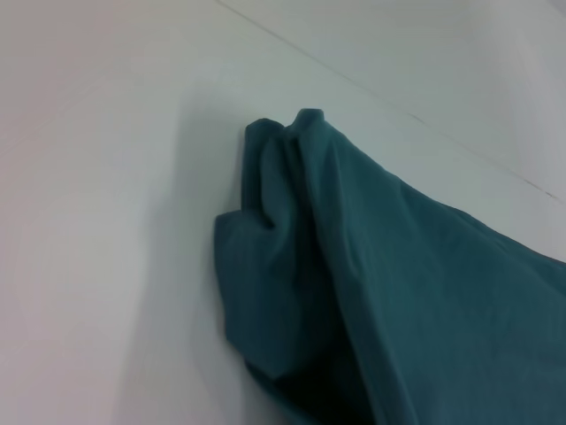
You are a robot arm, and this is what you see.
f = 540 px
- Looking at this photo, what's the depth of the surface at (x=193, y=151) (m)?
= 0.270
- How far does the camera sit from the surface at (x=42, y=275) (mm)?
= 195
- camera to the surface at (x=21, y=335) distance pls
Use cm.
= 18.1
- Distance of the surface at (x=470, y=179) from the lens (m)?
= 0.435
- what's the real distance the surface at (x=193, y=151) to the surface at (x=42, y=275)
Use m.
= 0.102
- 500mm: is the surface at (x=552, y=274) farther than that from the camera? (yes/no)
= No.
